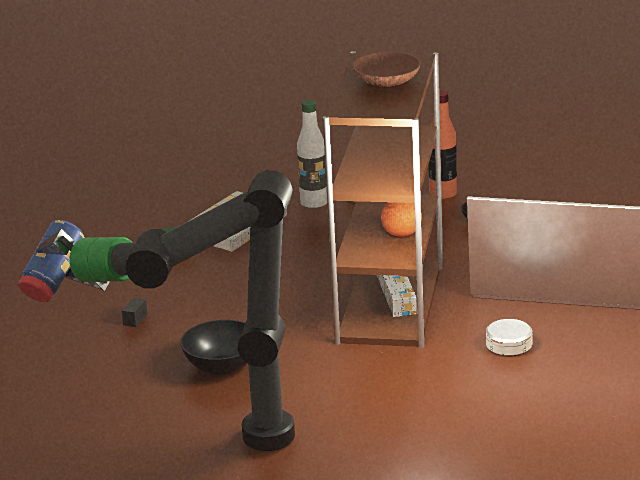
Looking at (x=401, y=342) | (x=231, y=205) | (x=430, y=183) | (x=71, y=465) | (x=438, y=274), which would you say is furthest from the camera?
(x=430, y=183)

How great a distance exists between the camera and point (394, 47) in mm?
4817

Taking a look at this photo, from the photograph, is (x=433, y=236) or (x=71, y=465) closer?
(x=71, y=465)

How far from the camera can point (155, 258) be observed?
288.8 cm

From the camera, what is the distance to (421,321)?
3414 millimetres

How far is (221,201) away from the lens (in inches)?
156.73

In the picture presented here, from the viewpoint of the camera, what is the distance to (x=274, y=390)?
312.8cm

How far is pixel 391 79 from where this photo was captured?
333.7 cm

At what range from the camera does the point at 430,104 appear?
4468 mm

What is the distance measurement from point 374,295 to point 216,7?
1.77m

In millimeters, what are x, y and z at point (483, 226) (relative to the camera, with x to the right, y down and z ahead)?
(308, -25, 3506)

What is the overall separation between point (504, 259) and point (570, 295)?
144 mm

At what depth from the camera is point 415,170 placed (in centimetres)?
327.7

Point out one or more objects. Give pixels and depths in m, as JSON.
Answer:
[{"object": "jar", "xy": [48, 266], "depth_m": 3.062}]

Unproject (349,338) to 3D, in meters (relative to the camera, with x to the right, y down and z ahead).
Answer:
(0.055, 0.183, 3.462)

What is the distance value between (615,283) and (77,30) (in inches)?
81.27

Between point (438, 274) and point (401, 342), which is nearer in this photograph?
point (401, 342)

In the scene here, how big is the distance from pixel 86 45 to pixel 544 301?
1.84 m
